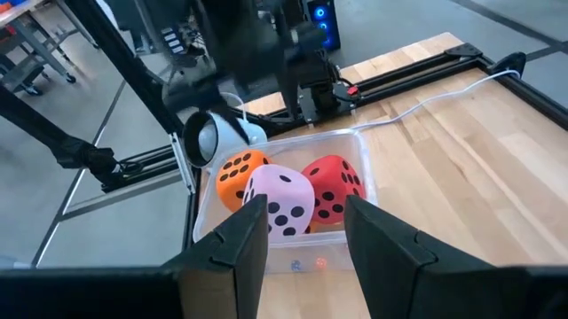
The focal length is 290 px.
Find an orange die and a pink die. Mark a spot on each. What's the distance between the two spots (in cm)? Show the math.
Orange die: at (235, 172), depth ≈ 44.5 cm
Pink die: at (275, 181), depth ≈ 37.0 cm
Offset in the image plane ≈ 6.4 cm
Depth offset = 44.5 − 37.0 = 7.5 cm
Straight-line distance = √(offset in the image plane² + depth offset²) = √(6.4² + 7.5²) = 9.9 cm
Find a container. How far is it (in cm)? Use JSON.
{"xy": [308, 252], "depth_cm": 39.7}
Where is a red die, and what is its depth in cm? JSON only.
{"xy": [330, 173], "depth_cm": 40.0}
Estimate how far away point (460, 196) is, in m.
0.48
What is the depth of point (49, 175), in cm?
268.5
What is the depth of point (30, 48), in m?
3.79
